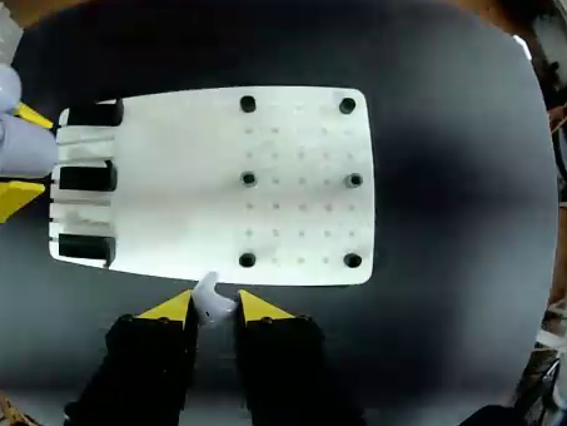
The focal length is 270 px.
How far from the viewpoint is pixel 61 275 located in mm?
190

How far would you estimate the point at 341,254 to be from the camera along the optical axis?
0.663ft

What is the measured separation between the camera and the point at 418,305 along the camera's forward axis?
0.699 ft

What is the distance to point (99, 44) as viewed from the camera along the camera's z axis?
0.653 feet

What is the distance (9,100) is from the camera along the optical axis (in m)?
0.044

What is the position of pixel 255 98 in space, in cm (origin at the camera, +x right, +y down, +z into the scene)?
(-1.9, -9.3, 20.0)

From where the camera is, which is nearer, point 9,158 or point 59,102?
point 9,158

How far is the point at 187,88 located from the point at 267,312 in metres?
0.198

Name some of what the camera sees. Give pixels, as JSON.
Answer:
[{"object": "small white earbud", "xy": [210, 297]}]

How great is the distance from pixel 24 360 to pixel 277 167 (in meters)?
0.401

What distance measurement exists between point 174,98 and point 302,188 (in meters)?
0.131

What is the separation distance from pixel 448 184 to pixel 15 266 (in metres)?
0.473

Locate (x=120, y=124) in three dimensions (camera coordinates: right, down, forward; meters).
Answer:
(-0.140, -0.079, 0.192)

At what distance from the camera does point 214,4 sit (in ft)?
0.681

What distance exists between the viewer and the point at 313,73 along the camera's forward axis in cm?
21.0

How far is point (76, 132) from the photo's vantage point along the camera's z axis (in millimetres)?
188

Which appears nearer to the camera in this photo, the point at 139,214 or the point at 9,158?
the point at 9,158

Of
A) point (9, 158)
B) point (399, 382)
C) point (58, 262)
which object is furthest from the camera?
point (399, 382)
